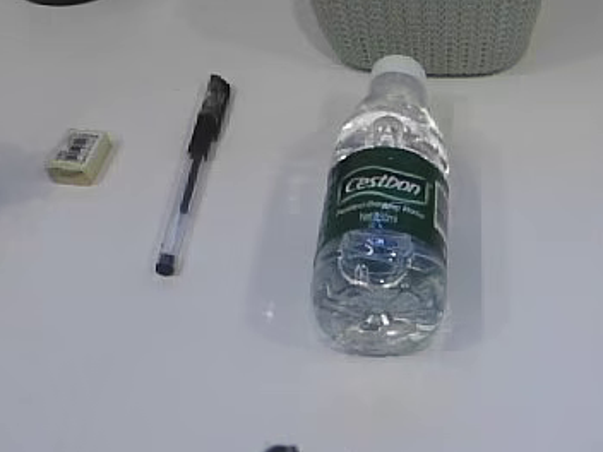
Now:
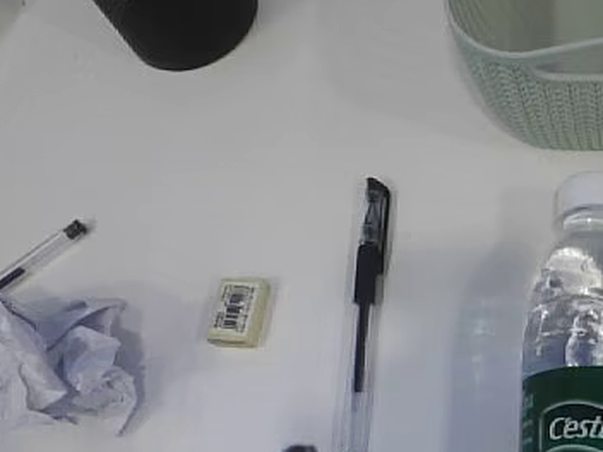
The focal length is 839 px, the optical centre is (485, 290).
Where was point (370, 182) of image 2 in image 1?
[214, 77]
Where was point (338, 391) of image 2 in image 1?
[165, 210]
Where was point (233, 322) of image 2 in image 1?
[74, 157]
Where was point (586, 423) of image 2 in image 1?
[375, 179]
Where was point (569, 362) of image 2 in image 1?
[366, 147]
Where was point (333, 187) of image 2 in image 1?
[180, 86]
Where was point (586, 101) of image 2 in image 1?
[395, 3]
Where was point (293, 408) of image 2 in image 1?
[121, 227]
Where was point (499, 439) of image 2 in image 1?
[306, 250]
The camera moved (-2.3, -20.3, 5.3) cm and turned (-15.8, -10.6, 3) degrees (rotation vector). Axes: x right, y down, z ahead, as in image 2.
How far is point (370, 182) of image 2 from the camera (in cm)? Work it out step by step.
Match in image 1: (214, 77)
Lens distortion: small
With the camera's turn undone = (214, 77) rotated by (15.8, 10.6, -3) degrees = (340, -167)
Shift in y = -167 - 182 = -349 px
Pixels from centre = -167 - 290 = -457 px
Depth = (focal length * move down - pixels from centre * move ahead) / shift = (839 * (-20.3) - (-457) * 5.3) / (-349) = (-17031.7 - (-2422.1)) / (-349) = -14609.6 / (-349) = 41.9 cm
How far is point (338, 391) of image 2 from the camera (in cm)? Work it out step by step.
Match in image 1: (165, 210)
Lens distortion: small
With the camera's turn undone = (165, 210) rotated by (15.8, 10.6, -3) degrees = (310, -12)
Shift in y = -12 - 391 = -403 px
Pixels from centre = -12 - 290 = -302 px
Depth = (focal length * move down - pixels from centre * move ahead) / shift = (839 * (-20.3) - (-302) * 5.3) / (-403) = (-17031.7 - (-1600.6)) / (-403) = -15431.1 / (-403) = 38.3 cm
